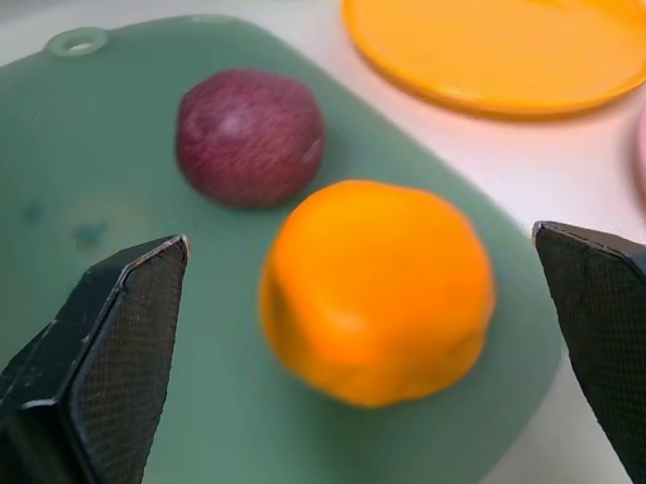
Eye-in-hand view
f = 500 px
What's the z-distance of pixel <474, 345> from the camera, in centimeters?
15.2 centimeters
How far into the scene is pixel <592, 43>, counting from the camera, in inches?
12.5 inches
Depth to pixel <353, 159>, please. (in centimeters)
25.7 centimeters
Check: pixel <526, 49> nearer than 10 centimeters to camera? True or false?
false
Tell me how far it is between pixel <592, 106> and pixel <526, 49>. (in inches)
2.4 inches
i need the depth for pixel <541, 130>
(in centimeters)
27.7 centimeters
